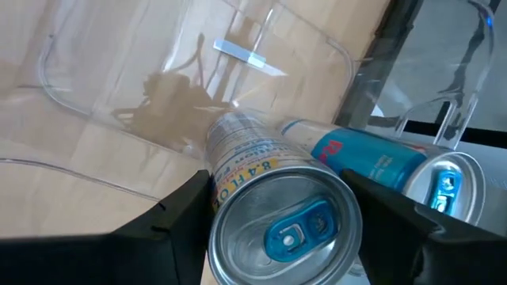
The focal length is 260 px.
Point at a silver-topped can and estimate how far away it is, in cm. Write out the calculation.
Location: (287, 226)
Endpoints: (214, 197), (354, 197)
Span in pixels = 354 − 214 = 140 px
True span ≈ 4.7 cm
Depth = focal length × true span / span in pixels = 260 × 4.7 / 140 = 8.7 cm
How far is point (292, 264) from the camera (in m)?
0.09
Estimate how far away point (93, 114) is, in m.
0.19
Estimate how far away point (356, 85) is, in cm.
24.9
